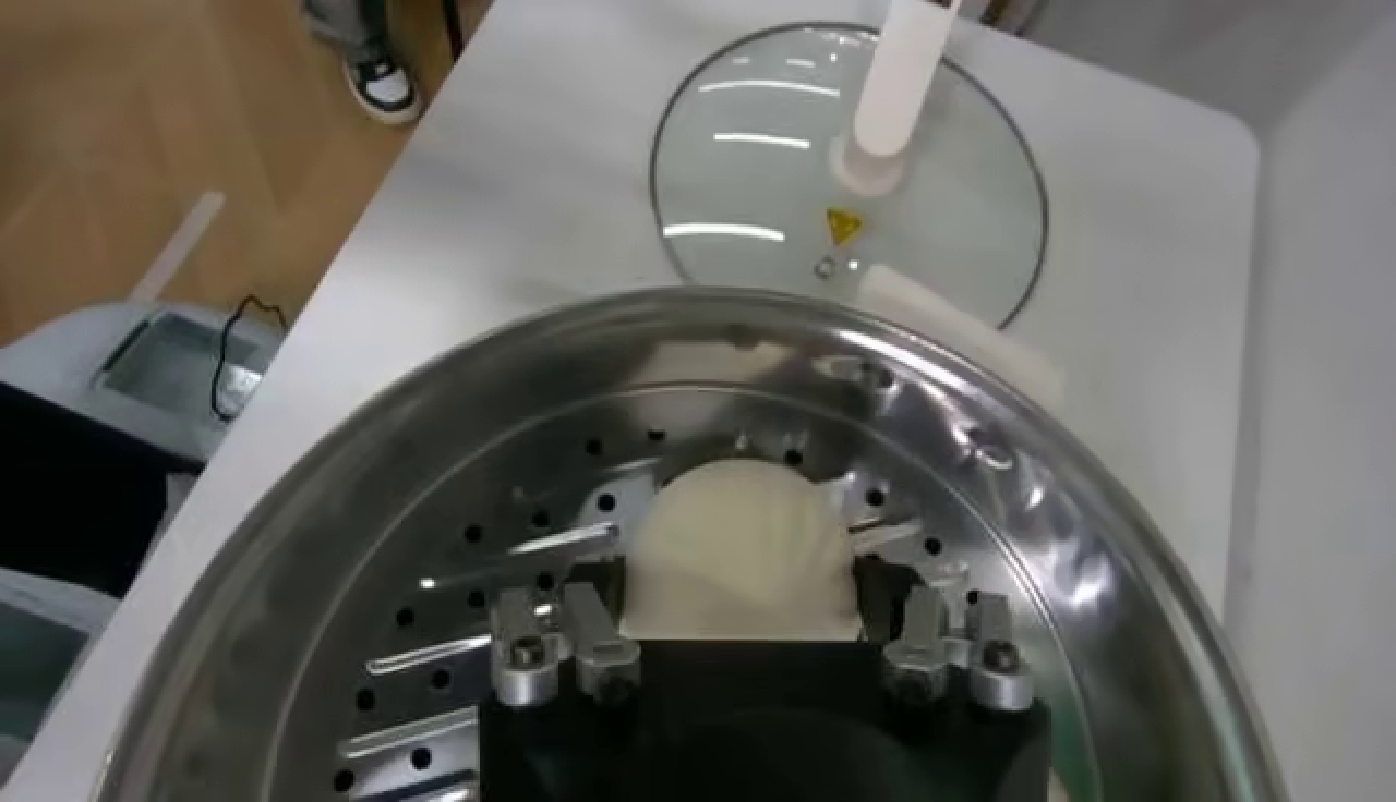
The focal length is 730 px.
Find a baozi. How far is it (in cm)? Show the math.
Pixel: (738, 545)
Edges: (629, 550), (851, 550)
Apparent size = 851 - 629 = 222 px
True size ≈ 7.3 cm
Distance from the camera = focal length · true size / apparent size = 730 · 7.3 / 222 = 24.0 cm
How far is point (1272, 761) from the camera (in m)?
0.190
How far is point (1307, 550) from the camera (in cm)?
40.9
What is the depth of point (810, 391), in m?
0.260
